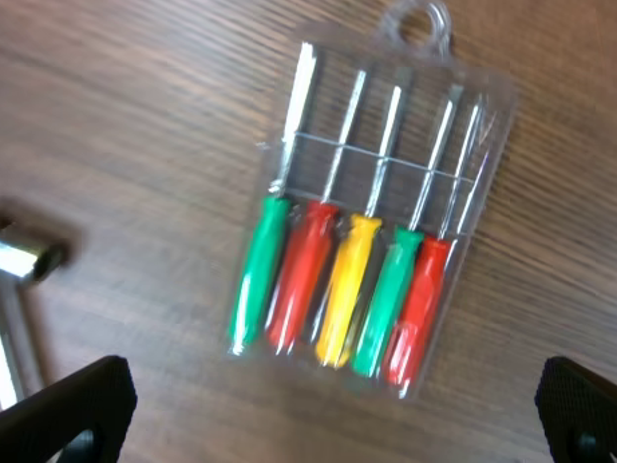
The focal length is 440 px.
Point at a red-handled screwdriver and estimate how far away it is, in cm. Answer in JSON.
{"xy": [411, 331], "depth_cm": 15.6}
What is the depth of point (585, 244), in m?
0.15
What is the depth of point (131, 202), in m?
0.16
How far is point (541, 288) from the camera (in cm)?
15.8
